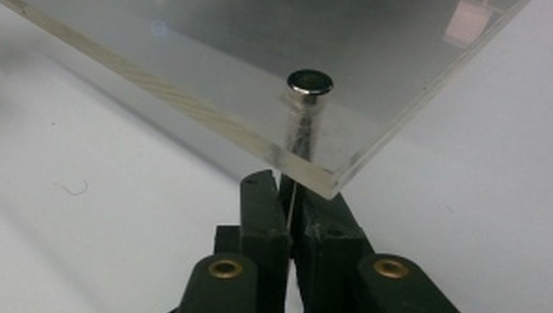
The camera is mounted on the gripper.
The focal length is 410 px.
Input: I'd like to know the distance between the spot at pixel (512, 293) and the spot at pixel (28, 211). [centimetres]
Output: About 18.0 centimetres, straight-line.
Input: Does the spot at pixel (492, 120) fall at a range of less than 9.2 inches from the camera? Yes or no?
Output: Yes.
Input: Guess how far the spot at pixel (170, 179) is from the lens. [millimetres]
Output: Approximately 166 millimetres.
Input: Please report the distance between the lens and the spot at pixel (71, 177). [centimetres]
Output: The spot at pixel (71, 177) sits about 17.2 centimetres away.
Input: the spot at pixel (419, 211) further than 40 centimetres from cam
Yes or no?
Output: No.
